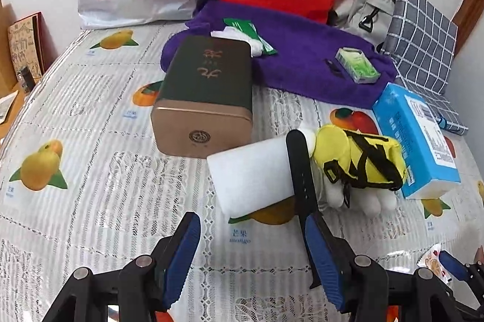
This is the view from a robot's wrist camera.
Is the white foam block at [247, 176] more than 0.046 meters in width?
yes
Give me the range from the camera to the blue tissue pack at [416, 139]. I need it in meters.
0.218 meters
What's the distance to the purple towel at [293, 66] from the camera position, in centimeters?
26.3 centimeters
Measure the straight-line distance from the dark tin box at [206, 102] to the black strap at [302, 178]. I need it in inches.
3.8 inches
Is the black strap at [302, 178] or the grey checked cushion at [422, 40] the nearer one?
the black strap
